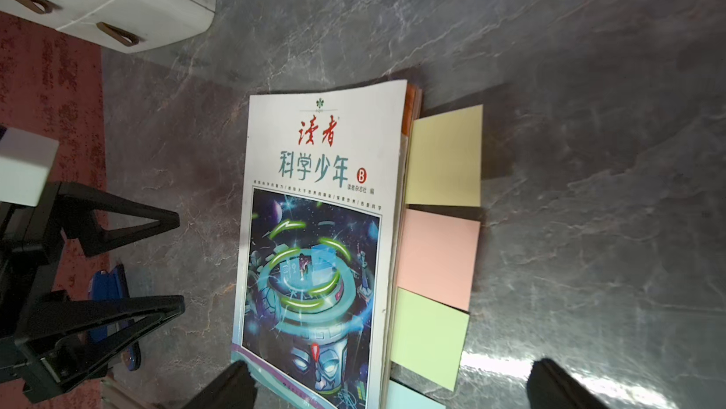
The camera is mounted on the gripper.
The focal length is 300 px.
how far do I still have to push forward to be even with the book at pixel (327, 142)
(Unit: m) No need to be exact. About 0.19 m along the axis.
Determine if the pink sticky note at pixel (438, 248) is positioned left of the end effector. No
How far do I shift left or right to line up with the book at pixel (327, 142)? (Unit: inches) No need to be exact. Around 2 in left.
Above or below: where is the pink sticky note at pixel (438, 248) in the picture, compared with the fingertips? In the picture, the pink sticky note at pixel (438, 248) is above the fingertips.
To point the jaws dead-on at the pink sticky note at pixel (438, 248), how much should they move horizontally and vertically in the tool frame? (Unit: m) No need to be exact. Move the gripper 0.03 m right and 0.02 m down.
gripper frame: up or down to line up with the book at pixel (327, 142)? For pointing at the book at pixel (327, 142), the required vertical shift in the gripper's own frame is up.
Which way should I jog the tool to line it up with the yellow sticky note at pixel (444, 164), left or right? Right, no doubt.
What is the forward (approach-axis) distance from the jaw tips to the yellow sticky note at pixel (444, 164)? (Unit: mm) 127 mm in the pointing direction.
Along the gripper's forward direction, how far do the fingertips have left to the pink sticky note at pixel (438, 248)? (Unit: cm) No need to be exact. 10 cm or so.
